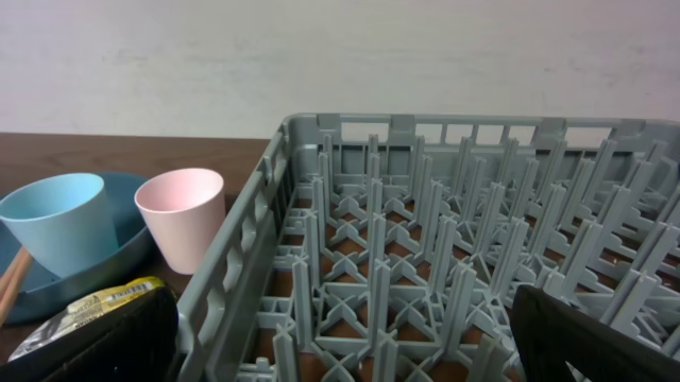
lateral gap from the gripper to the dark-blue plate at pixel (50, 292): 22.0cm left.
the dark-blue plate approach depth from the gripper tips: 13.1cm.
